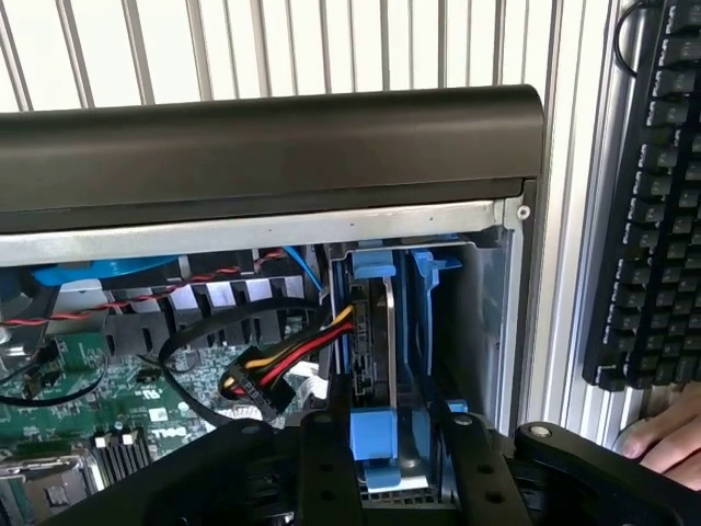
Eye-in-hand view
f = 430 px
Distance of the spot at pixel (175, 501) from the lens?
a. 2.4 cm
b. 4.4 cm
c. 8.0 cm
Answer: c
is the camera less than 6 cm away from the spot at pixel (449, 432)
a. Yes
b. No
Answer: b
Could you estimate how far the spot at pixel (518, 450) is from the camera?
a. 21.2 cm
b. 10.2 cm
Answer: b
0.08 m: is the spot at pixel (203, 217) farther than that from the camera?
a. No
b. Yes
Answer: b
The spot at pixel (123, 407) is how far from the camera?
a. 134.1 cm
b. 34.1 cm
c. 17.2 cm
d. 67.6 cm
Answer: b
